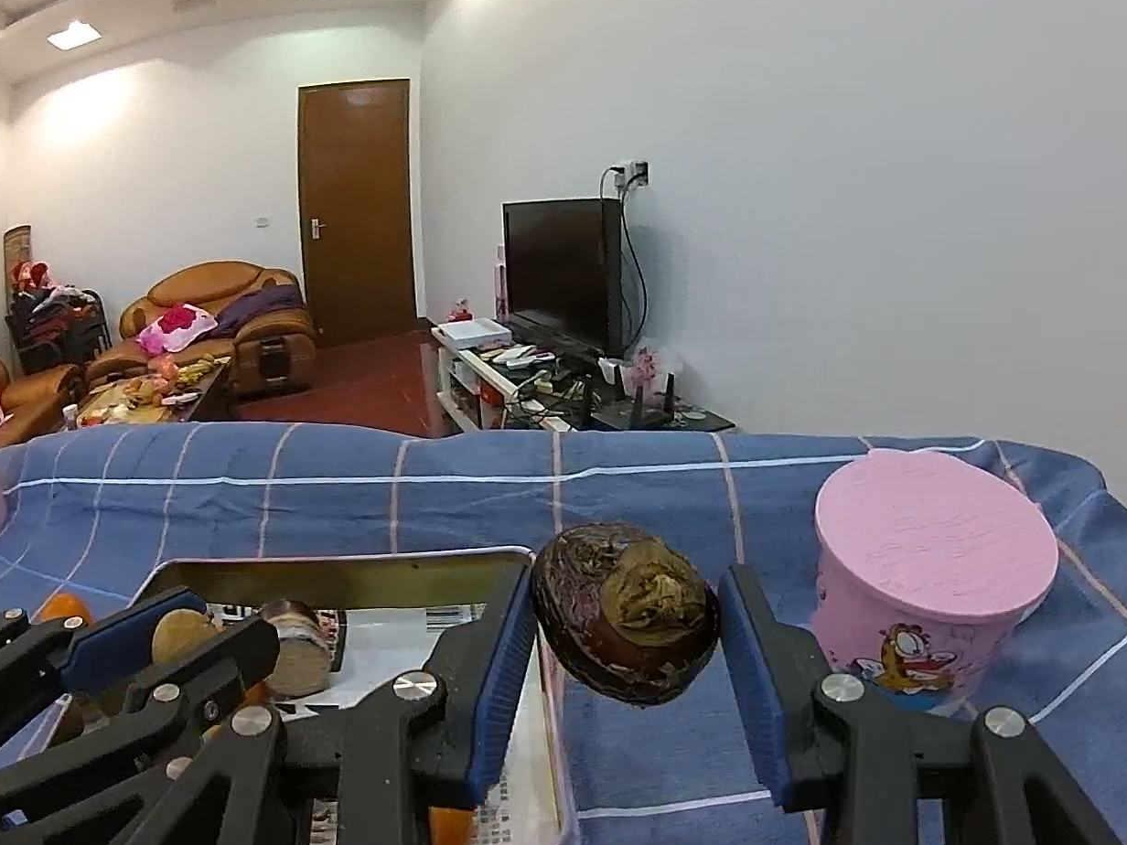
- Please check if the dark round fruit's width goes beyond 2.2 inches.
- no
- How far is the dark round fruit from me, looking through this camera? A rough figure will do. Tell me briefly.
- Roughly 4 inches from the viewpoint.
